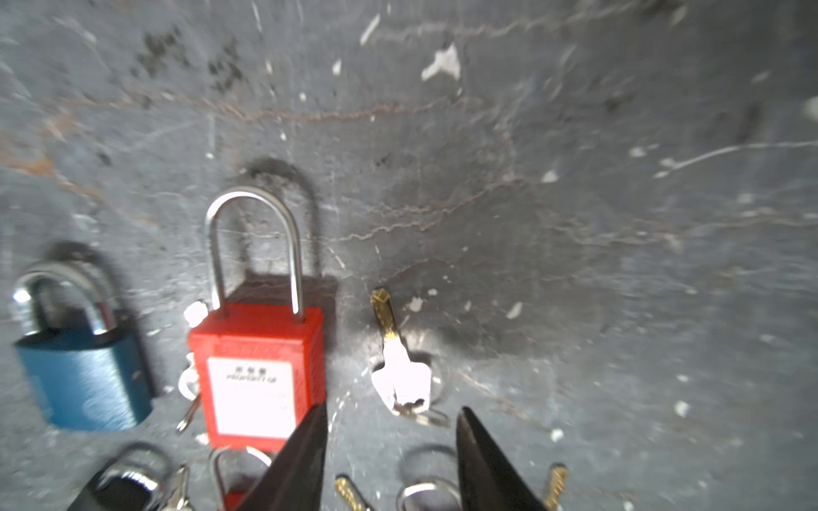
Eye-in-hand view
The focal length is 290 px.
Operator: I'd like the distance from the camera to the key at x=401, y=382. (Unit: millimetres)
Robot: 117 mm or so.
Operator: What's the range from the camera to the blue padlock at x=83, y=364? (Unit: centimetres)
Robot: Approximately 10.2 cm.
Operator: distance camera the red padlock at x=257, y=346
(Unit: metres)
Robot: That's 0.091 m.
